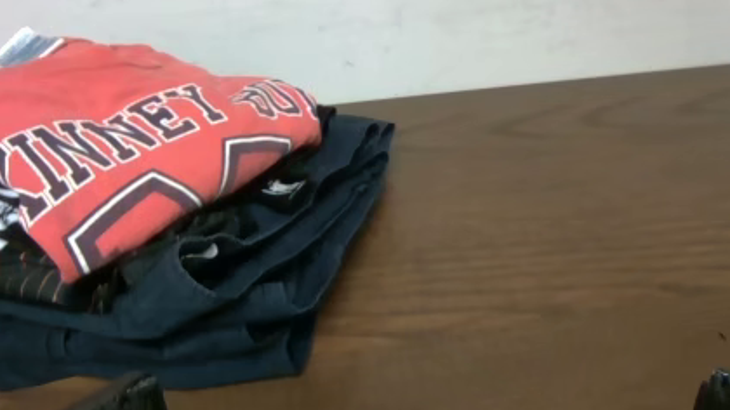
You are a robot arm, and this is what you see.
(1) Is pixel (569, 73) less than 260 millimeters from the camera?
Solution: no
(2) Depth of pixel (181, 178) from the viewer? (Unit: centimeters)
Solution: about 30.6 centimeters
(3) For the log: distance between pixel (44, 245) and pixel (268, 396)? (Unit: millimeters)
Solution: about 129 millimeters
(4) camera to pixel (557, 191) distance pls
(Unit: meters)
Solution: about 0.438 meters
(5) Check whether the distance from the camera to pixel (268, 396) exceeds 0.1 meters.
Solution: yes
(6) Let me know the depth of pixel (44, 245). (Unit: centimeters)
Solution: about 26.7 centimeters
